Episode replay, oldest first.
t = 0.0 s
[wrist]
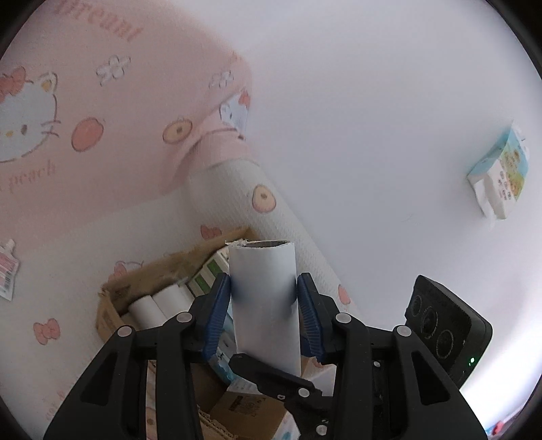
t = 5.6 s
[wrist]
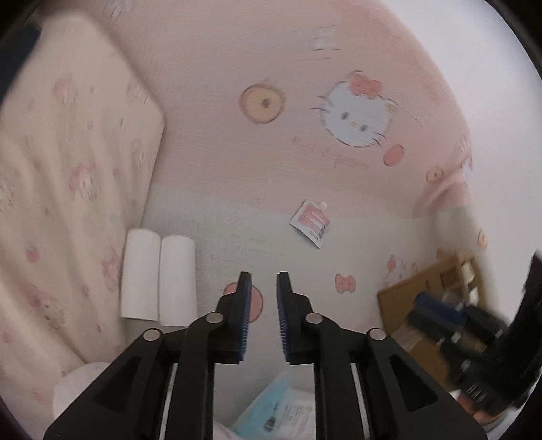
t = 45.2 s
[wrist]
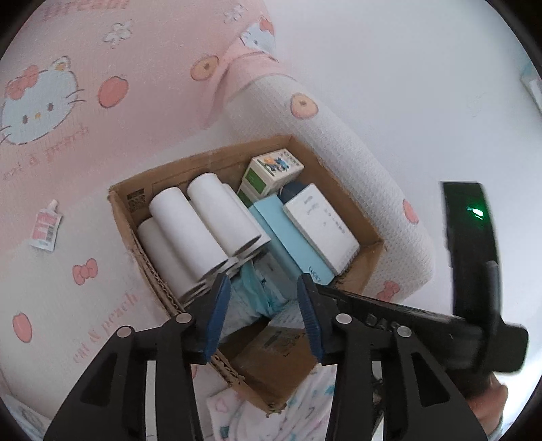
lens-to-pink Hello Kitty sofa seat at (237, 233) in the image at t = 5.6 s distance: 30.6 centimetres
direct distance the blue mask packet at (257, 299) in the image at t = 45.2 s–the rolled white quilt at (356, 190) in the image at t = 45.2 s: 24.1 centimetres
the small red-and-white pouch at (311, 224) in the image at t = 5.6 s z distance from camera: 37.7 centimetres
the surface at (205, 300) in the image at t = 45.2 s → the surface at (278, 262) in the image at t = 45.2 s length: 20.7 centimetres
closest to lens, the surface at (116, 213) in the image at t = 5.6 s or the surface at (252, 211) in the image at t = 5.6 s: the surface at (116, 213) in the image at t = 5.6 s
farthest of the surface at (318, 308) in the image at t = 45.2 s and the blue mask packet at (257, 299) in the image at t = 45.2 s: the blue mask packet at (257, 299) in the image at t = 45.2 s
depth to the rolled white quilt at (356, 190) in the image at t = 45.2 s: 33.2 centimetres
